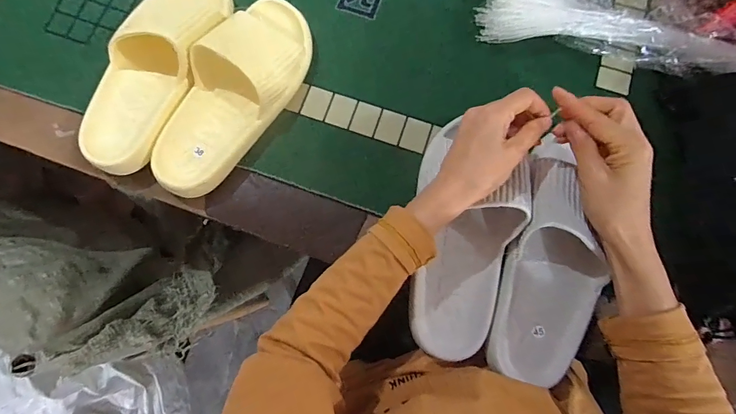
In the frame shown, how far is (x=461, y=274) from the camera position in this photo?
0.411 m

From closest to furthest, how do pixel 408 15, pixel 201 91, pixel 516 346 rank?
pixel 516 346
pixel 201 91
pixel 408 15

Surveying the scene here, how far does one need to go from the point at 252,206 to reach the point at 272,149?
0.227ft

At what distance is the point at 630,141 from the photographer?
0.323 meters

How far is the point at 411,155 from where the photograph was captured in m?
0.446

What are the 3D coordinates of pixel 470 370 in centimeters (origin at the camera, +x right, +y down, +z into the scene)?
(10.1, 16.1, 38.4)

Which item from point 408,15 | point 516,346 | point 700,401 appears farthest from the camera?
point 408,15

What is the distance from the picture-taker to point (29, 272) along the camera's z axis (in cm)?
49.2

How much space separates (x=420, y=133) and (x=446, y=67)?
0.365 ft

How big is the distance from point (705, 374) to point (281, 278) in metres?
0.665

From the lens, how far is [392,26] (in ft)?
1.621

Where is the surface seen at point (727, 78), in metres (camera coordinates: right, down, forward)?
(0.382, -0.136, 0.411)

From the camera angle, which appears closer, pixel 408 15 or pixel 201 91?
pixel 201 91

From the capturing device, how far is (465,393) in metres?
0.348

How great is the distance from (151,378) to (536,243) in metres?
0.535

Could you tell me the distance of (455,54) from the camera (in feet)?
1.616

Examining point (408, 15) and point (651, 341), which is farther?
point (408, 15)

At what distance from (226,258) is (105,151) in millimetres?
372

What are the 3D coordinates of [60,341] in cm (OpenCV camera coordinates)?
(-32.8, 14.3, 41.0)

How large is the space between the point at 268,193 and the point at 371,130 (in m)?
0.139

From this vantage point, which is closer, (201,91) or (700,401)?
(700,401)

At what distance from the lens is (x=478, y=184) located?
33.4 centimetres

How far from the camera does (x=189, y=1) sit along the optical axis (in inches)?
17.58
